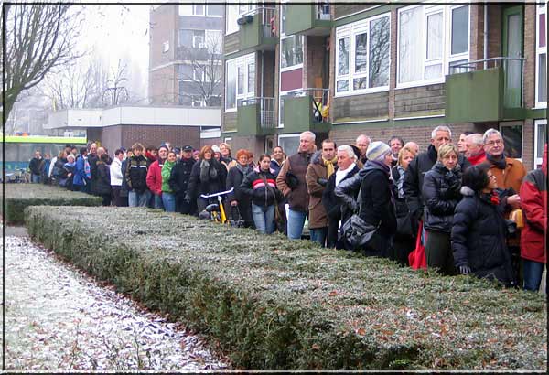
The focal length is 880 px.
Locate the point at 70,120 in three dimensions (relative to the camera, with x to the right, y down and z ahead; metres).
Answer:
(-13.02, -4.30, 56.12)

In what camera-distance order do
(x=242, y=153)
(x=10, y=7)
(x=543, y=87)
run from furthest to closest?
(x=10, y=7) → (x=543, y=87) → (x=242, y=153)

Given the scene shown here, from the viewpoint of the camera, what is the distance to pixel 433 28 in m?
22.6

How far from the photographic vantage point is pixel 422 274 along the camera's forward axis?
713 centimetres

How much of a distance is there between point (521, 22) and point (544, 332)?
52.9 feet

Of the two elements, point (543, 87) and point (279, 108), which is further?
point (279, 108)

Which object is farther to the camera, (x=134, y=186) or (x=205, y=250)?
(x=134, y=186)

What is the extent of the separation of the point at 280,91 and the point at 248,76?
3604 millimetres

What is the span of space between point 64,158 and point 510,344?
24.8 m

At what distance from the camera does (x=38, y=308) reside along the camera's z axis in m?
9.68

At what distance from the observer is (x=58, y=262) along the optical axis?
14109mm

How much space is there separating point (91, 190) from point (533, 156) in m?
12.8

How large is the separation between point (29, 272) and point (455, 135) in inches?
459

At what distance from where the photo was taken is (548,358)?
13.9 ft

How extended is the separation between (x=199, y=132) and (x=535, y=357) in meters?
48.3

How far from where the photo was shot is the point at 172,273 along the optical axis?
8.65m

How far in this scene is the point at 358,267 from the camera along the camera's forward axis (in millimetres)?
7625

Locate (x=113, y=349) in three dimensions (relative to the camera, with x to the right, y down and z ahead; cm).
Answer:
(-134, 135, 730)

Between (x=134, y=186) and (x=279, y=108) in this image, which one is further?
(x=279, y=108)

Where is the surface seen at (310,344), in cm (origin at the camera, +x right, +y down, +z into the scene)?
(22, 97, 543)

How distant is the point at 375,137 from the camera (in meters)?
25.5

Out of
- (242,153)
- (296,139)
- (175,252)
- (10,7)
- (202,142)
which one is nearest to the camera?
(175,252)

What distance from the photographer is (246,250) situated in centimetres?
916
